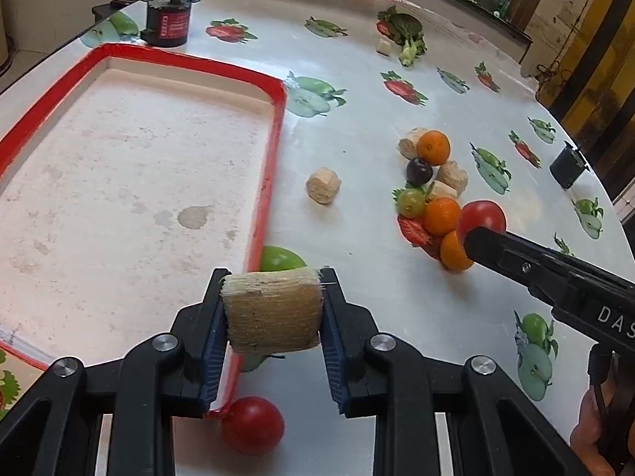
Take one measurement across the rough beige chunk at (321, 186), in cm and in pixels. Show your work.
Actual size ≈ 2.7 cm
Edges: (314, 199), (331, 170)
Size in pixels = √((331 - 314)² + (199 - 170)²) = 34 px
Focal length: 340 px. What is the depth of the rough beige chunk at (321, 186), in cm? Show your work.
Depth = focal length · actual size / size in pixels = 340 · 2.7 / 34 = 27.0 cm
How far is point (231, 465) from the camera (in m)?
0.133
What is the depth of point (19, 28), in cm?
143.5
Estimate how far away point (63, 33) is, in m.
1.476
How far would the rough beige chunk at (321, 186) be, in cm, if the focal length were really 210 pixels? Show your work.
Depth = focal length · actual size / size in pixels = 210 · 2.7 / 34 = 16.7 cm
